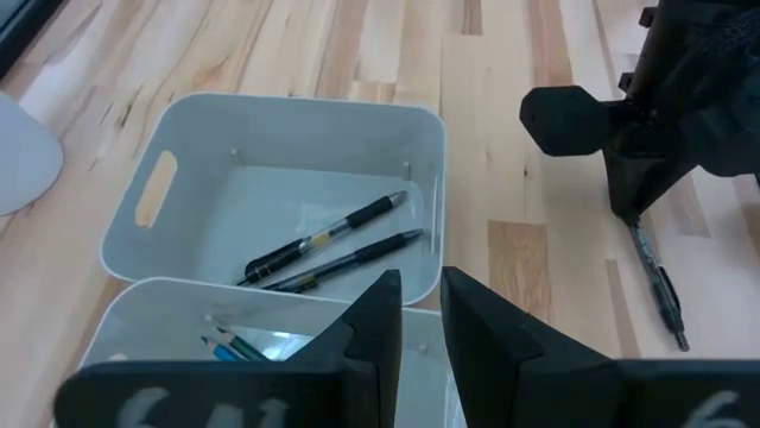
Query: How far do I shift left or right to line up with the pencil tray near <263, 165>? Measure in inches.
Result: 4.6 in to the left
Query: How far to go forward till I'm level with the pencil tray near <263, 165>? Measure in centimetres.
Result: 23.2 cm
